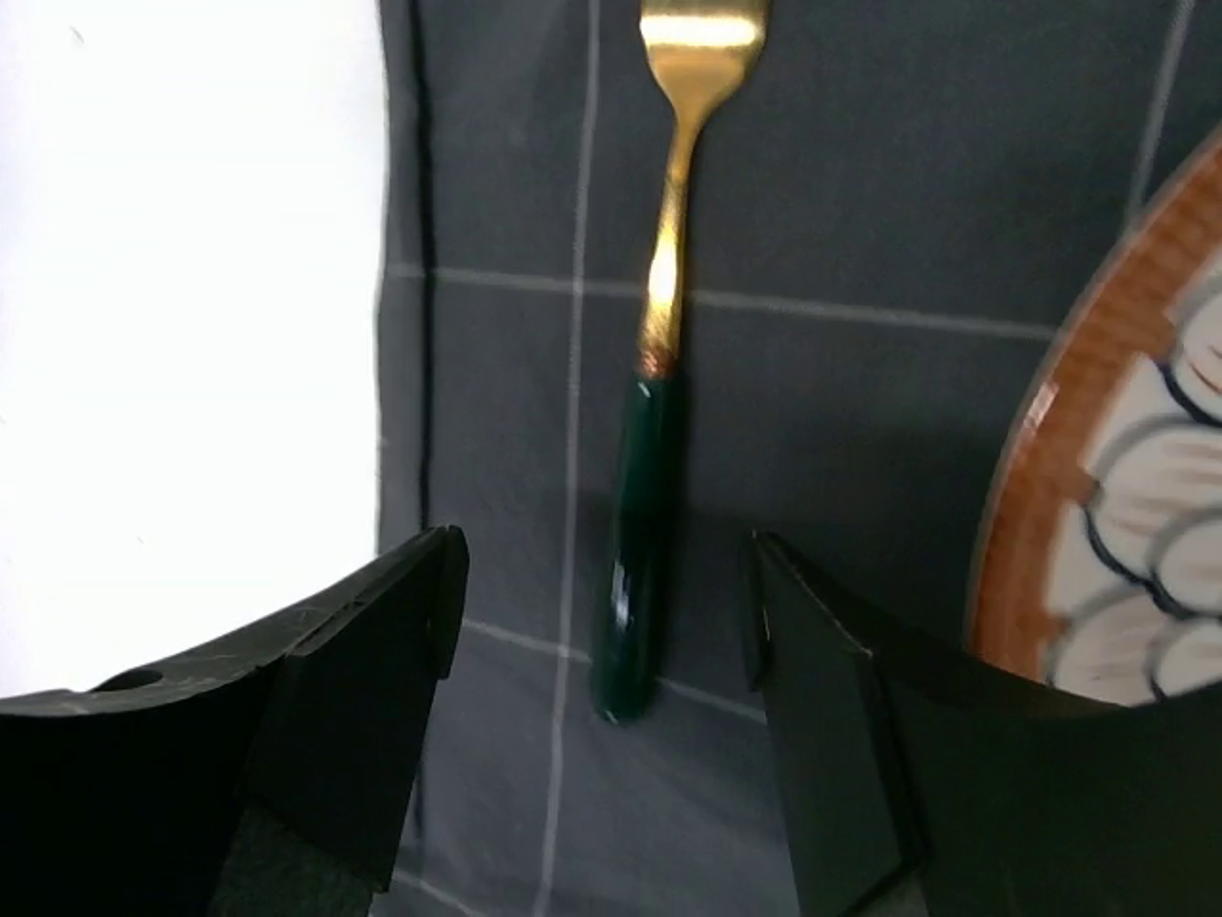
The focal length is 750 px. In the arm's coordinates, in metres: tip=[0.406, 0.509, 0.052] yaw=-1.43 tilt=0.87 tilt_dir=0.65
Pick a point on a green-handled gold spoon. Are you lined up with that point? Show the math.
Green-handled gold spoon: at (701, 42)
Where the gripper would land if lowered straight down: (634, 533)
Error right in the image ≈ 0.016 m
Error up in the image ≈ 0.096 m
Image right, in the arm's axes = (cos(yaw), sin(yaw)) = (cos(-1.43), sin(-1.43)) = (0.140, -0.990)
Image up, in the arm's axes = (-sin(yaw), cos(yaw)) = (0.990, 0.140)
Move = error right × image right + error up × image up = 0.016 × (0.140, -0.990) + 0.096 × (0.990, 0.140) = (0.097, -0.002) m
Target = tip + move = (0.406, 0.509) + (0.097, -0.002) = (0.503, 0.507) m
Length of the move = √(0.097² + (-0.002)²) = 0.097 m
Lined up (within 0.02 m)? 0.097 ≥ 0.02, so no
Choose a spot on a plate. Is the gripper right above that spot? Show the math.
Plate: at (1096, 591)
Where the gripper would land if lowered straight down: (634, 533)
Error right in the image ≈ 0.085 m
Error up in the image ≈ 0.005 m, after correcting for the viewing angle (in raw pixels, the point is below the landing spot)
Image right, in the arm's axes = (cos(yaw), sin(yaw)) = (cos(-1.43), sin(-1.43)) = (0.140, -0.990)
Image up, in the arm's axes = (-sin(yaw), cos(yaw)) = (0.990, 0.140)
Move = error right × image right + error up × image up = 0.085 × (0.140, -0.990) + 0.005 × (0.990, 0.140) = (0.017, -0.083) m
Target = tip + move = (0.406, 0.509) + (0.017, -0.083) = (0.423, 0.426) m
Length of the move = √(0.017² + (-0.083)²) = 0.085 m
Lined up (within 0.02 m)? 0.085 ≥ 0.02, so no
